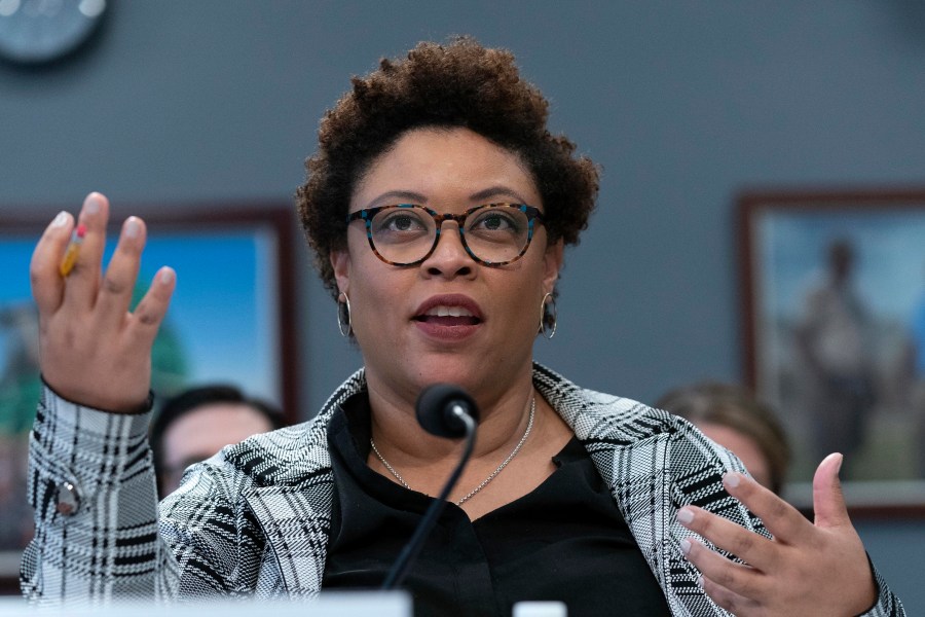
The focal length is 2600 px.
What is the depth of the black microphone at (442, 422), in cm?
280.1
